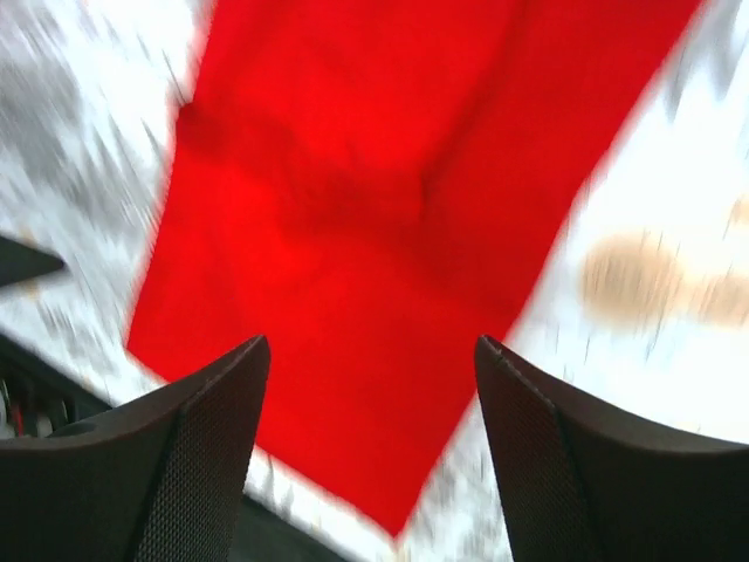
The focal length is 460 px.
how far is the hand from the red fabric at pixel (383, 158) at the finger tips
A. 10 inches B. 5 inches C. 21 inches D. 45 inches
B.
